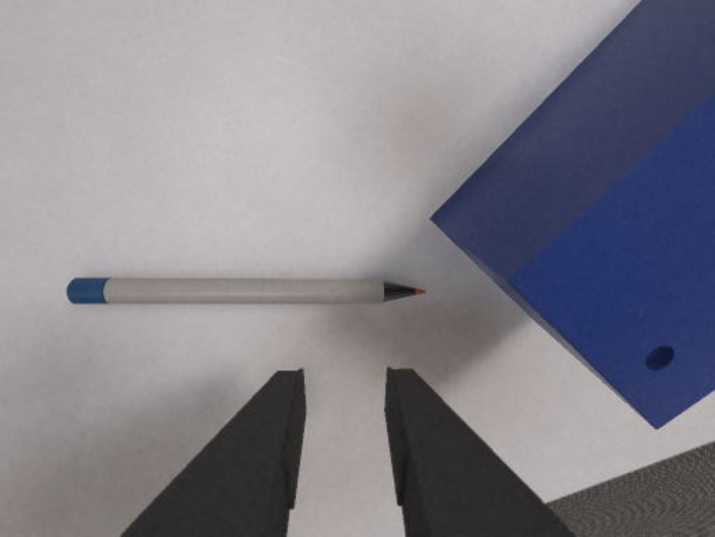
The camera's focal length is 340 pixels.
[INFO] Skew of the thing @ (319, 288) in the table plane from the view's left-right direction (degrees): 2
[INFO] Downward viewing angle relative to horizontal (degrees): 69
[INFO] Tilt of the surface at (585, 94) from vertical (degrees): 0
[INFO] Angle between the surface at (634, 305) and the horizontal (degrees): 0
